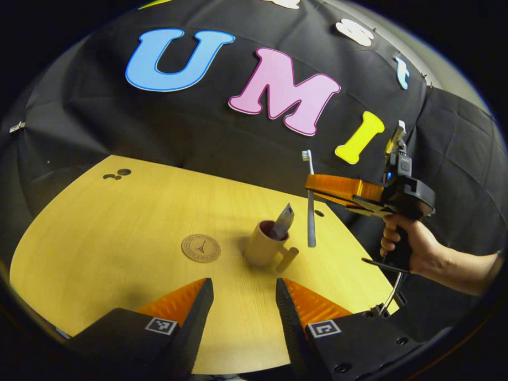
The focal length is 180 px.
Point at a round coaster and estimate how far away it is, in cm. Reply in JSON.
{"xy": [201, 246], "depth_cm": 38.1}
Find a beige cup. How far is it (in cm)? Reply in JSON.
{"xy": [262, 247], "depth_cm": 36.3}
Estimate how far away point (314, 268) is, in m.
0.441
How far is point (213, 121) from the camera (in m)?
0.540
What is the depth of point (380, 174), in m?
0.784
